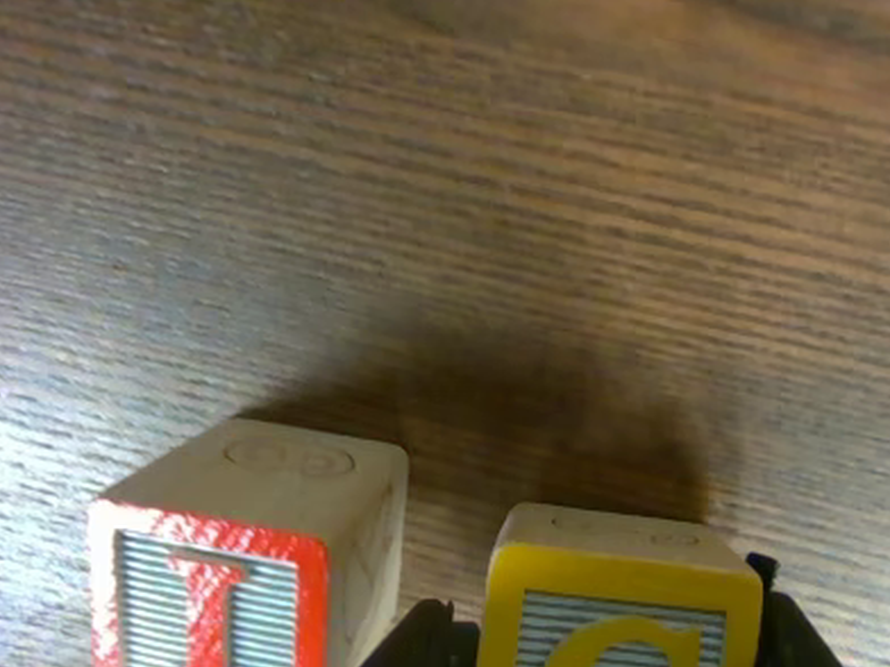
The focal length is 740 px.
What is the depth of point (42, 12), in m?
0.102
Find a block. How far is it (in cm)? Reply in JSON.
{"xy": [248, 529], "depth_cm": 8.4}
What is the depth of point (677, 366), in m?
0.104
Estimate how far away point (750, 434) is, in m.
0.106
